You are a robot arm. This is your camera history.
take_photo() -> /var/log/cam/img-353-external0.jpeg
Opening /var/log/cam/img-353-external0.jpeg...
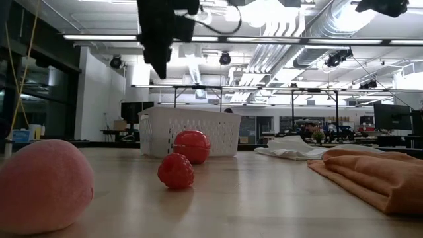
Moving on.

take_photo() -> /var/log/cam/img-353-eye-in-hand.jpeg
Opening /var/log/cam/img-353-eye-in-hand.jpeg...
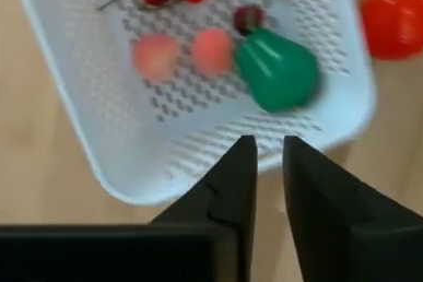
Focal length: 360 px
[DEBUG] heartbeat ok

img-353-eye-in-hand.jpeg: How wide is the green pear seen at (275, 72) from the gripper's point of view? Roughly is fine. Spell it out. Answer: Six centimetres
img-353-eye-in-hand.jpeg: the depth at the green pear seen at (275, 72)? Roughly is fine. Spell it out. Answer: Twenty-two centimetres
